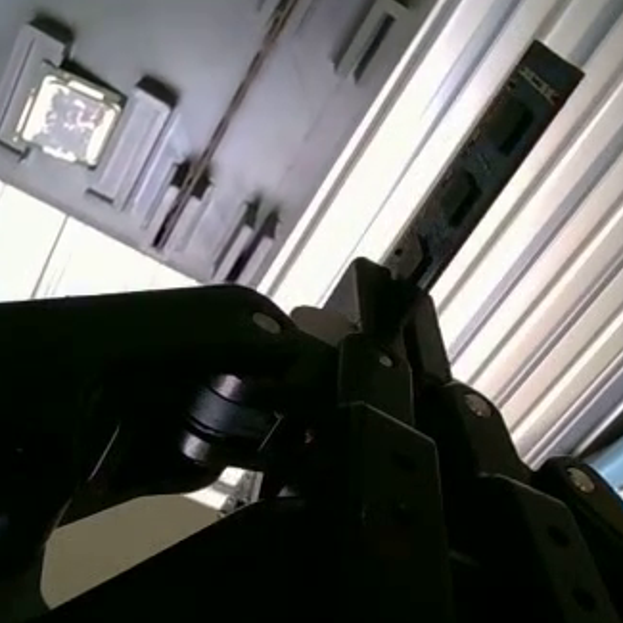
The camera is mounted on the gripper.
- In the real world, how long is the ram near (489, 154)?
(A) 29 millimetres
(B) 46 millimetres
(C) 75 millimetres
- B
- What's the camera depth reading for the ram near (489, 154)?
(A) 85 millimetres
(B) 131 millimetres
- B
